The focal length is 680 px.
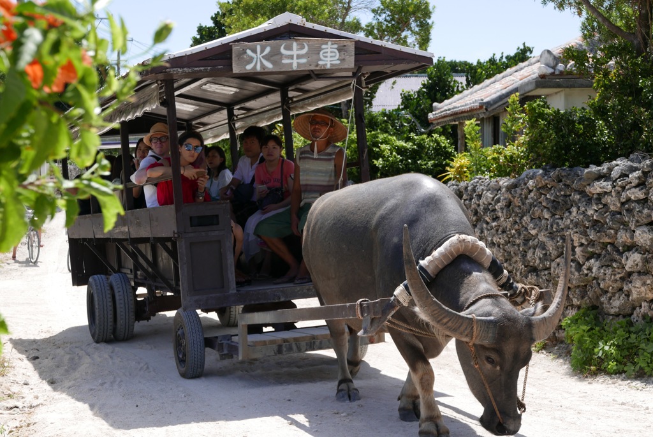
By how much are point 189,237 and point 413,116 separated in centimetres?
1445

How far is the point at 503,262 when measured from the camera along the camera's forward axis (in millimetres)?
8664

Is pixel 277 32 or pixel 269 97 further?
pixel 269 97

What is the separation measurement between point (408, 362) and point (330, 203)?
162cm

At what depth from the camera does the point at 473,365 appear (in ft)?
12.3

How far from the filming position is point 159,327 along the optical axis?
9633 millimetres

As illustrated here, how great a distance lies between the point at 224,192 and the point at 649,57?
4.75 meters

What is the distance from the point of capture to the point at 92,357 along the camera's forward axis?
7.43 m

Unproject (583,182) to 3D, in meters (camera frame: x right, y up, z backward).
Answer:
(2.59, 0.37, -6.86)

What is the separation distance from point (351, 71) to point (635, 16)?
330cm

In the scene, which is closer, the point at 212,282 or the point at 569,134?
the point at 212,282

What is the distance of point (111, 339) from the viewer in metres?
8.36

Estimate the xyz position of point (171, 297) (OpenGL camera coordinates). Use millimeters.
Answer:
(-1786, -909, -7801)

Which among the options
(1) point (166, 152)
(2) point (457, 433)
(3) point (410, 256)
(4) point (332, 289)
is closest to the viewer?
(3) point (410, 256)

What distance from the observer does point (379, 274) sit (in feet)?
14.9

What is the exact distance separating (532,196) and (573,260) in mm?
966

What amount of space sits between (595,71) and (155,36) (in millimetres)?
7059

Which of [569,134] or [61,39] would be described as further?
[569,134]

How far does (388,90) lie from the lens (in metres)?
30.7

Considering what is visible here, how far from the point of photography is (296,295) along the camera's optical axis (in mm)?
6113

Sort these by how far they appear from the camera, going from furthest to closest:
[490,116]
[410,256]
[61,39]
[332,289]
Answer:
[490,116]
[332,289]
[410,256]
[61,39]

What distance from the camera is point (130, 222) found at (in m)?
7.35

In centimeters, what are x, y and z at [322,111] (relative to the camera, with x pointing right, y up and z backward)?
(-4, 104, -660)
